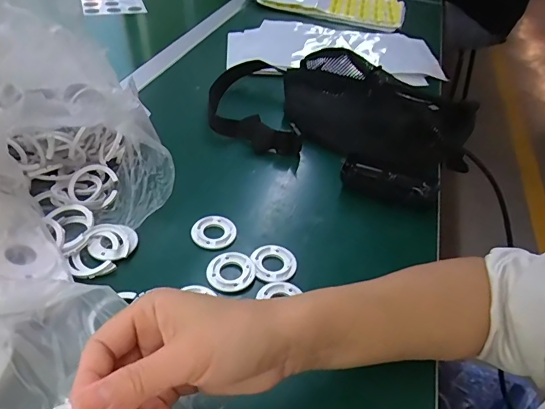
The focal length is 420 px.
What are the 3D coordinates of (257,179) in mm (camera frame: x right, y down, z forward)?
(-19, -31, 526)

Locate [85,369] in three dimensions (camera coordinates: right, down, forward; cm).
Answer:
(-9.6, 8.5, 21.6)

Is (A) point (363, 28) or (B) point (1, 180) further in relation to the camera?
(A) point (363, 28)

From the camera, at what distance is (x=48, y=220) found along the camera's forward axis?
395mm

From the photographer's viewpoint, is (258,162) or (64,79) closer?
(64,79)

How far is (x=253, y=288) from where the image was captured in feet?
1.269

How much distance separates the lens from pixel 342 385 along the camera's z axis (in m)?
0.315

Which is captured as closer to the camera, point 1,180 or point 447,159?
point 1,180

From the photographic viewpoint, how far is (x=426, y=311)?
288mm

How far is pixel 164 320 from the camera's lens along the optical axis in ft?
0.769

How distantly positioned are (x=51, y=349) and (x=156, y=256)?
0.128 meters

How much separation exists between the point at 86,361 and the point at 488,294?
27.9cm

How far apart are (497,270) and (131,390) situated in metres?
0.281

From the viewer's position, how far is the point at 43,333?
0.959 ft

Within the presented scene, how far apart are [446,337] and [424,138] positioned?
1.151ft

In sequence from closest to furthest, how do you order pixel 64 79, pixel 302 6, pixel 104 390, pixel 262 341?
1. pixel 104 390
2. pixel 262 341
3. pixel 64 79
4. pixel 302 6

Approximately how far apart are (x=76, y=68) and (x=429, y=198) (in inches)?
16.16

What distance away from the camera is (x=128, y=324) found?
0.769 ft

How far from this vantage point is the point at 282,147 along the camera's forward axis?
0.555 meters

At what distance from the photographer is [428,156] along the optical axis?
0.597m

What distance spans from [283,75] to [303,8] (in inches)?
20.88

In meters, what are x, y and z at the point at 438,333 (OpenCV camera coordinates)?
(0.116, 0.090, 0.292)

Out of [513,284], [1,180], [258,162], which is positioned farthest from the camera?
[258,162]
